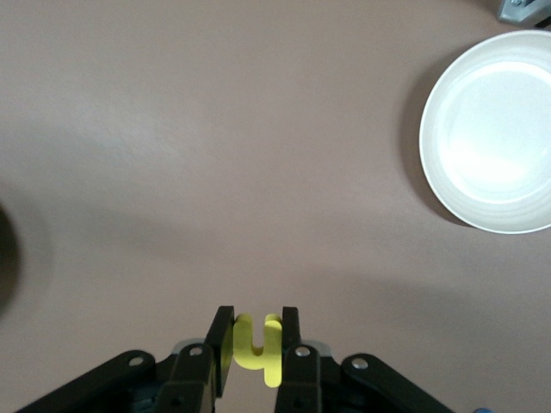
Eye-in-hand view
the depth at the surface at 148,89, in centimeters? The depth is 35 centimeters.
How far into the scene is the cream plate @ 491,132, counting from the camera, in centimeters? Roughly 35 centimeters.
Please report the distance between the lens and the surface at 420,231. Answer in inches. Approximately 14 inches.
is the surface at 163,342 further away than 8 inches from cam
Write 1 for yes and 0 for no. 1
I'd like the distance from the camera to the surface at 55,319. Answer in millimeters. Estimated at 375 millimeters.
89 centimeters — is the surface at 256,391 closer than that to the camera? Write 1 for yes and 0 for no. 1
